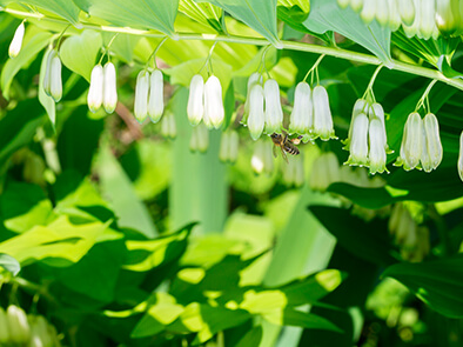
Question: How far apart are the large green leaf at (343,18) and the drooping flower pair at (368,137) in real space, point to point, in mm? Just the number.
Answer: 50

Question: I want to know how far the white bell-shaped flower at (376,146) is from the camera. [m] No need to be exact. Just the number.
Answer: 0.32

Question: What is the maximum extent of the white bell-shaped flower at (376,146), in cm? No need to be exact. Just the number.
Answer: 2

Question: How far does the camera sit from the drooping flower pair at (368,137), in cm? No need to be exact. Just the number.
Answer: 33

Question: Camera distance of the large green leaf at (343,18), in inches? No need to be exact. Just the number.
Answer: 12

